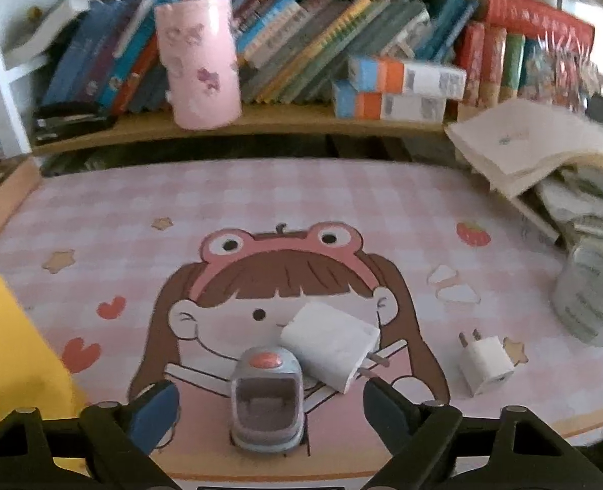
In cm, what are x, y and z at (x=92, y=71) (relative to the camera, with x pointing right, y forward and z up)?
(-29.5, 45.1, 26.6)

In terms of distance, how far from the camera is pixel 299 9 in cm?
42.9

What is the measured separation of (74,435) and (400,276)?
0.887 feet

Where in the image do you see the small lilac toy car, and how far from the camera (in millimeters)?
(266,400), 176 millimeters

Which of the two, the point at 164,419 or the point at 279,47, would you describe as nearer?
the point at 164,419

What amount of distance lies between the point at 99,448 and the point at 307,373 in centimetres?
17.1

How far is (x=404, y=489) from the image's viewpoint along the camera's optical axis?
5.7cm

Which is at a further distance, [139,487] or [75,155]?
[75,155]

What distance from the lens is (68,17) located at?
365mm

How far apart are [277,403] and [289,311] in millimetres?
103

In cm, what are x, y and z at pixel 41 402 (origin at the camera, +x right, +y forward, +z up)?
(-13.6, 15.1, -7.9)

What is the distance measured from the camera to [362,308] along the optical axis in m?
0.28

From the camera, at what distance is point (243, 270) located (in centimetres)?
30.7

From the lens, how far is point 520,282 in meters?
0.30

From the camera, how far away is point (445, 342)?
9.95 inches

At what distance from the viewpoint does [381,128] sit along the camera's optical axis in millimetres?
466

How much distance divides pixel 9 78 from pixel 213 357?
48.9cm

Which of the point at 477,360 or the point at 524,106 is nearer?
the point at 477,360

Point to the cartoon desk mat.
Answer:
(271,208)

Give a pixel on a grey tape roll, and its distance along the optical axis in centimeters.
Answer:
(595, 299), 23.5 centimeters
